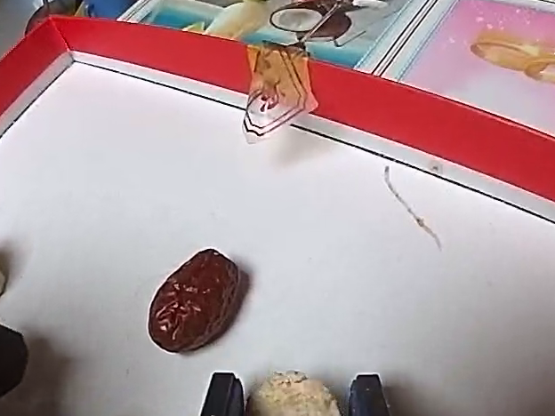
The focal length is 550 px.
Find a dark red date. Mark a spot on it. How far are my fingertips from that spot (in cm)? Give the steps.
Where the fingertips would meet: at (299, 399), depth: about 12.9 cm
Dark red date: at (195, 307), depth: about 13.7 cm
Ahead = object depth - fingertip depth = 13.7 - 12.9 = 0.8 cm
Right of the fingertips: about -2.6 cm
Down from the fingertips: about -2.2 cm
Straight-line distance = sqrt(ahead^2 + right^2 + down^2) = sqrt(0.8^2 + (-2.6)^2 + (-2.2)^2) = 3.5 cm
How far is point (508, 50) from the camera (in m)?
0.189
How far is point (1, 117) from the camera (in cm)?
22.3
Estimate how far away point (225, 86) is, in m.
0.190
